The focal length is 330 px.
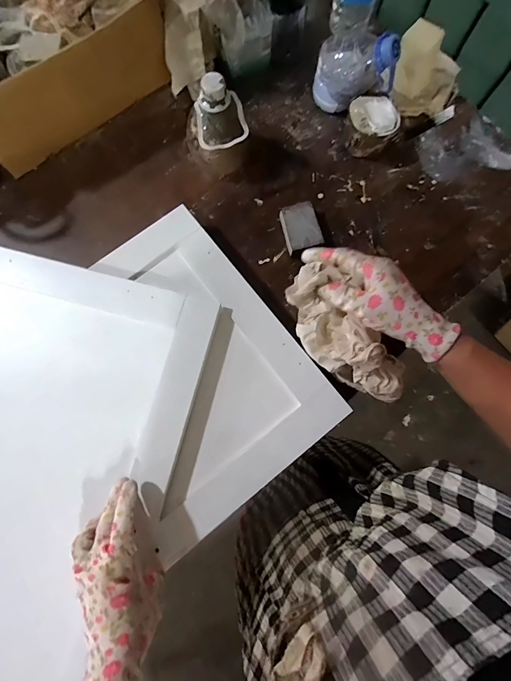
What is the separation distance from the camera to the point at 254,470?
40.1cm

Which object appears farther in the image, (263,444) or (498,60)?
(498,60)

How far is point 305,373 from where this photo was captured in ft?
1.359

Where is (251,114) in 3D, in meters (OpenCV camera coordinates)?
(-0.007, -0.366, 0.540)

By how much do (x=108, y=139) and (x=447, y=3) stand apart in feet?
3.210

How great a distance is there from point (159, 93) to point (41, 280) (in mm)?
352

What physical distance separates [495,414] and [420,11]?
1.149 meters

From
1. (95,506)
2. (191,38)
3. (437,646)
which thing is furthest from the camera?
(191,38)

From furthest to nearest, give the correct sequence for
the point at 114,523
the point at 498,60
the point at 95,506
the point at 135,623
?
the point at 498,60 > the point at 95,506 > the point at 114,523 > the point at 135,623

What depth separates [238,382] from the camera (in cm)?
41.9

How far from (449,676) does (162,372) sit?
1.117 feet

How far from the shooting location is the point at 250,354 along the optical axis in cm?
42.1

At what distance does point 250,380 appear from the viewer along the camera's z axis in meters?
0.419

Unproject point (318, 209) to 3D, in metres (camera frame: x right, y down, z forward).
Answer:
(0.095, -0.198, 0.504)

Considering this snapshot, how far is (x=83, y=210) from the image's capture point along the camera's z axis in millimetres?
488

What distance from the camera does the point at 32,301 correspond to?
41.4cm

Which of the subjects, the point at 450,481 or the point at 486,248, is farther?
the point at 486,248

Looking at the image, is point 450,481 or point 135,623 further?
point 135,623

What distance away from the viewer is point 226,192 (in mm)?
505

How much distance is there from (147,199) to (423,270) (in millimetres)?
424

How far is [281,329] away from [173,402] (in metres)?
0.160

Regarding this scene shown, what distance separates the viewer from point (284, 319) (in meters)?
0.479

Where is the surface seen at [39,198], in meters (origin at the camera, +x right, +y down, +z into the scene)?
(-0.317, -0.209, 0.491)
